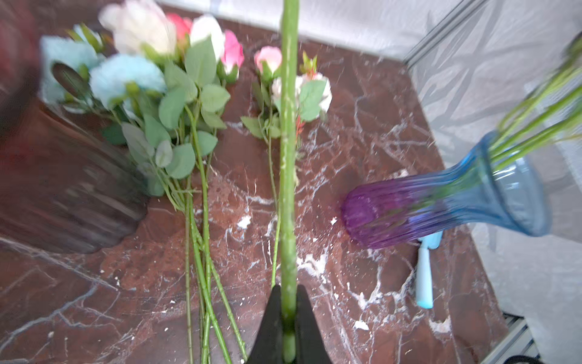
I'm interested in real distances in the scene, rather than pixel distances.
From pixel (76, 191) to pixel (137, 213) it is three inches.
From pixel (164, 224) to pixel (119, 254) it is two inches.
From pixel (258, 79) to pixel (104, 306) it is fifteen inches.
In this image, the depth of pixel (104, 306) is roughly nine inches.
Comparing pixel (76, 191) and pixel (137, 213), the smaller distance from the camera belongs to pixel (76, 191).
